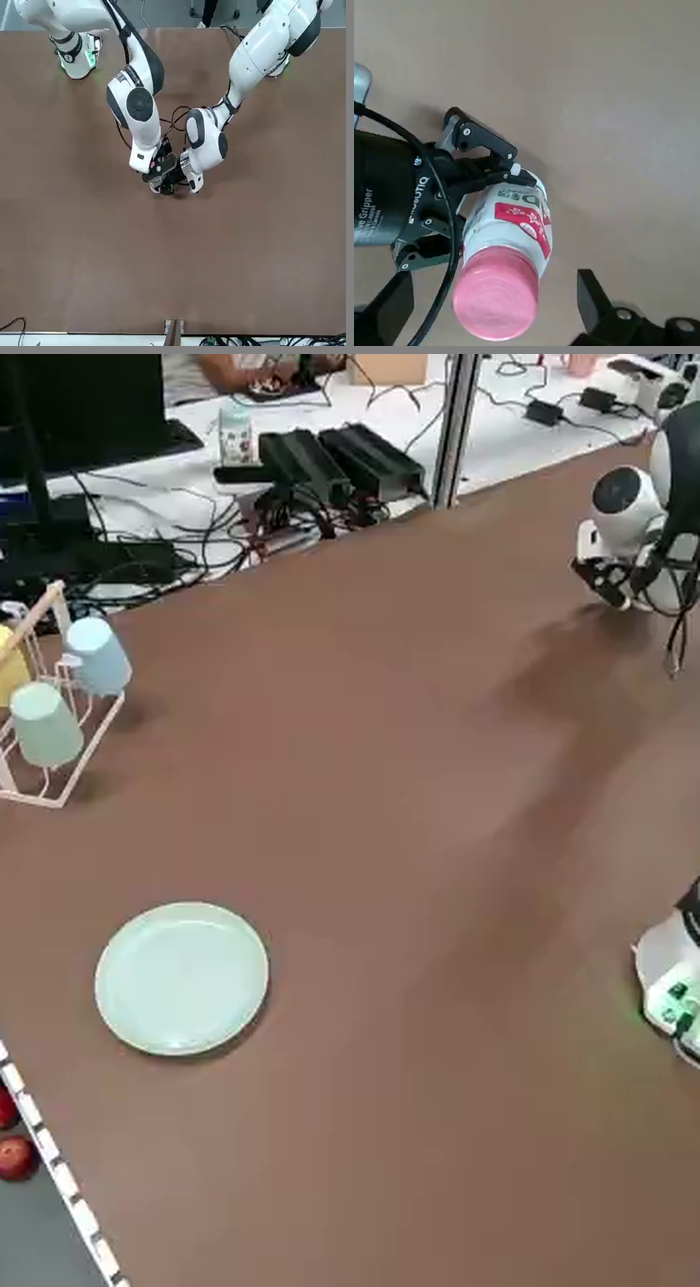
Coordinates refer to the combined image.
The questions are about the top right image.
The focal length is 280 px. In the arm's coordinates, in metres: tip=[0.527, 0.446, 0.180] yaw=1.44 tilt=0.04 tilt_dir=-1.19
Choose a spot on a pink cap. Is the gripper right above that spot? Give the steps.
Pink cap: at (497, 296)
Where the gripper would land: (497, 271)
Gap right in the image ≈ 0.003 m
Gap up in the image ≈ 0.002 m
Image right, in the arm's axes = (cos(yaw), sin(yaw)) = (cos(1.44), sin(1.44)) = (0.130, 0.991)
Image up, in the arm's axes = (-sin(yaw), cos(yaw)) = (-0.991, 0.130)
Move = gap right · image right + gap up · image up = 0.003 · (0.130, 0.991) + 0.002 · (-0.991, 0.130) = (-0.002, 0.003) m
New position = tip + move = (0.527, 0.446) + (-0.002, 0.003) = (0.525, 0.449) m
Length of the move = √((-0.002)² + 0.003²) = 0.004 m
Lined up (within 0.02 m)? 0.004 < 0.02, so yes
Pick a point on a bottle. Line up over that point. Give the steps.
Bottle: at (509, 219)
Where the gripper would land: (497, 271)
Gap right in the image ≈ 0.007 m
Gap up in the image ≈ 0.025 m
Image right, in the arm's axes = (cos(yaw), sin(yaw)) = (cos(1.44), sin(1.44)) = (0.130, 0.991)
Image up, in the arm's axes = (-sin(yaw), cos(yaw)) = (-0.991, 0.130)
Move = gap right · image right + gap up · image up = 0.007 · (0.130, 0.991) + 0.025 · (-0.991, 0.130) = (-0.024, 0.010) m
New position = tip + move = (0.527, 0.446) + (-0.024, 0.010) = (0.503, 0.456) m
Length of the move = √((-0.024)² + 0.010²) = 0.026 m
Already lined up (within 0.02 m)? 0.026 ≥ 0.02, so no
